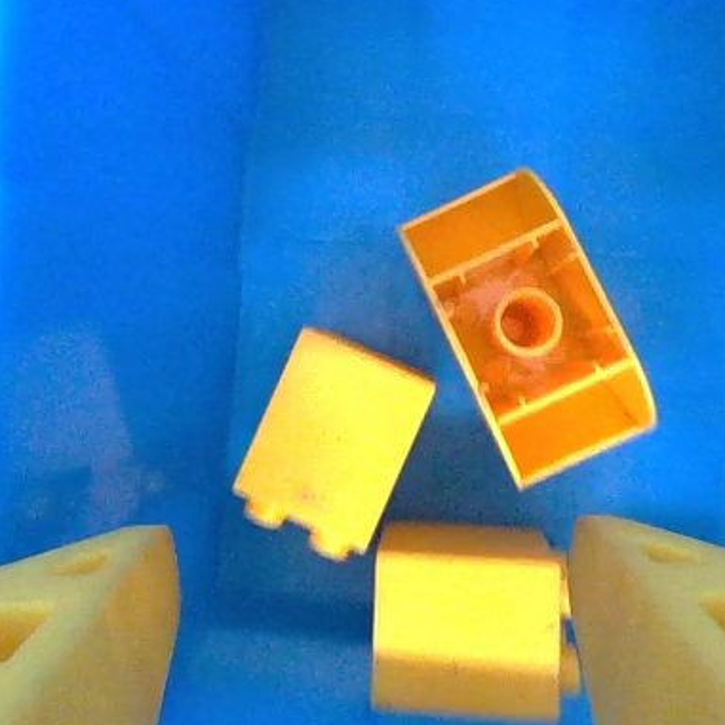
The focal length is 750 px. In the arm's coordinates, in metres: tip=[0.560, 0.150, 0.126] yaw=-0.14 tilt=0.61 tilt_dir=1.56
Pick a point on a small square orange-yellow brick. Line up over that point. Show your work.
Small square orange-yellow brick: at (332, 446)
Spot straight below the gripper: (401, 494)
Gap right in the picture ~ -0.015 m
Gap up in the picture ~ 0.010 m
Picture right, in the arm's axes = (cos(yaw), sin(yaw)) = (cos(-0.14), sin(-0.14)) = (0.990, -0.140)
Picture up, in the arm's axes = (-sin(yaw), cos(yaw)) = (0.140, 0.990)
Move = gap right * picture right + gap up * picture up = -0.015 * (0.990, -0.140) + 0.010 * (0.140, 0.990) = (-0.013, 0.012) m
New position = tip + move = (0.560, 0.150) + (-0.013, 0.012) = (0.547, 0.162) m
Distance to move = sqrt((-0.013)**2 + 0.012**2) = 0.018 m
Lined up already (within 0.02 m)? 0.018 < 0.02, so yes
